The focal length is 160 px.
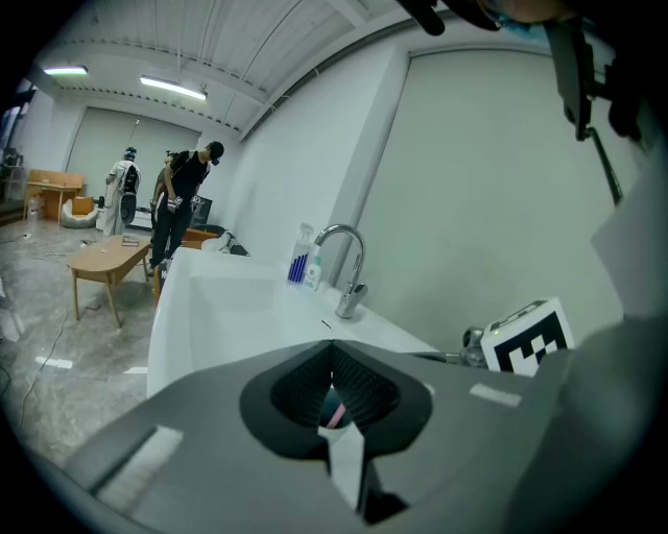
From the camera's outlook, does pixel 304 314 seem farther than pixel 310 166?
No

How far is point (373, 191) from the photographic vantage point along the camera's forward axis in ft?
2.276

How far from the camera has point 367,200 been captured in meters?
0.708

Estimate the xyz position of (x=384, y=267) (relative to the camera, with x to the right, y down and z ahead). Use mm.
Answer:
(200, 4, 631)

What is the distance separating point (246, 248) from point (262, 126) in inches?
95.27

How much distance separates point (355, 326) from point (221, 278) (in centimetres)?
45.1

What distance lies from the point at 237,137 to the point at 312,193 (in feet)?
13.859

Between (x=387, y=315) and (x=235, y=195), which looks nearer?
(x=387, y=315)

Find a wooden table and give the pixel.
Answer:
[105,260]

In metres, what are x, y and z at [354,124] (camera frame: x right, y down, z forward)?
(0.089, -0.689, 0.607)

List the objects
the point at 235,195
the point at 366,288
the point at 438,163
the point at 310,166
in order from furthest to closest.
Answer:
the point at 235,195, the point at 310,166, the point at 438,163, the point at 366,288

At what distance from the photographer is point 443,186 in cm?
49.4

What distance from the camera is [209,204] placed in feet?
8.656

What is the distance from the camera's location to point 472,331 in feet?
0.387

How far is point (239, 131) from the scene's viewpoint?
2.842m

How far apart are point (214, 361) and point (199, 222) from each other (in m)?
3.589

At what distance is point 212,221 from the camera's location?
3.044 metres

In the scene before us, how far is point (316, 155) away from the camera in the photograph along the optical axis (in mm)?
779
